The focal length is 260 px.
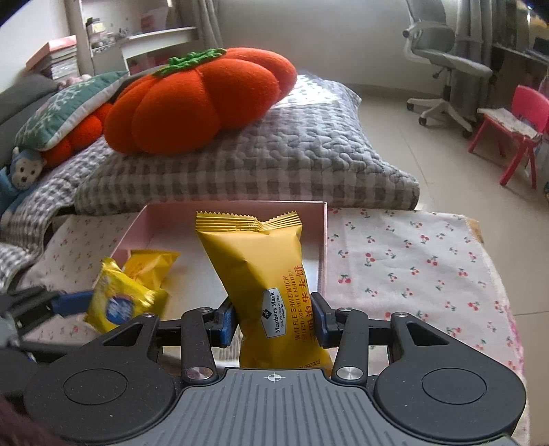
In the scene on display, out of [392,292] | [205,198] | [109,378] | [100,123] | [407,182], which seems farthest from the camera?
[100,123]

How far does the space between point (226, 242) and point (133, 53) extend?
155.7 centimetres

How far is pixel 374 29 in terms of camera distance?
4.574 feet

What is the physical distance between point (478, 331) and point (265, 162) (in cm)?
35.3

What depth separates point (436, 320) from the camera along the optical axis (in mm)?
220

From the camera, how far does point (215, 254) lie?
118 mm

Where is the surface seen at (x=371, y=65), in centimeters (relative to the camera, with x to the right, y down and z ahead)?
(78.1, -138.9, 162.9)

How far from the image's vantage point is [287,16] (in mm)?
1435

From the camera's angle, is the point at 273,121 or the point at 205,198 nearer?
the point at 205,198

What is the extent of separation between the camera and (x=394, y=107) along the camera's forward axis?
5.133 ft

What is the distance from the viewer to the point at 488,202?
0.797 m

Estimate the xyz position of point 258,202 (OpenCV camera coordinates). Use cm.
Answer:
(-2.1, -4.2, 31.0)

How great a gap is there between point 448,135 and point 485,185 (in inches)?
21.51

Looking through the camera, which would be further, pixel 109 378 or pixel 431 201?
pixel 431 201

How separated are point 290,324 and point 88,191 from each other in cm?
49.1

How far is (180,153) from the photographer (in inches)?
15.21

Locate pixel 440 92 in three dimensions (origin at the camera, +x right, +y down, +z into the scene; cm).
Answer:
(142.4, -124.7, 161.2)

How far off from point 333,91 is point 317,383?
645mm

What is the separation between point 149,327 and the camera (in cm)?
7.7

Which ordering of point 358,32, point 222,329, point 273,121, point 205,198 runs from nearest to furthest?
point 222,329, point 205,198, point 273,121, point 358,32

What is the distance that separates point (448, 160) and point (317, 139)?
3.530 ft

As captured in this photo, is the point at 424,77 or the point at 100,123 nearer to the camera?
the point at 100,123

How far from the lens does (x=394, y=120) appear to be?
139.5 cm
